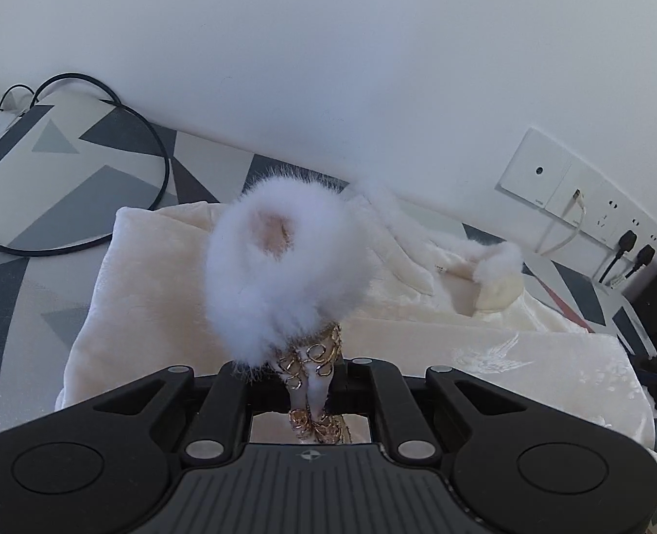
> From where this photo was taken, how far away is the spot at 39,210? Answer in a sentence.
The camera is 21.8 cm from the spot at 39,210.
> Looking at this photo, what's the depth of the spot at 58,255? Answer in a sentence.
The depth is 20.0 cm.
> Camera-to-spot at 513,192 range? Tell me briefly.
Roughly 43.2 cm from the viewpoint.
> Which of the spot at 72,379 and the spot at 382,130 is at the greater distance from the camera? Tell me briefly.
Looks like the spot at 382,130.
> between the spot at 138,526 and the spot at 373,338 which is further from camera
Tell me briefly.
Looks like the spot at 373,338.
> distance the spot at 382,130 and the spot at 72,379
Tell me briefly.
About 37.6 cm apart.
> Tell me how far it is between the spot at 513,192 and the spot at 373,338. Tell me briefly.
Best guess: 33.6 cm.
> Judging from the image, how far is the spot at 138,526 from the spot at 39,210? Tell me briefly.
Straight line: 28.3 cm.
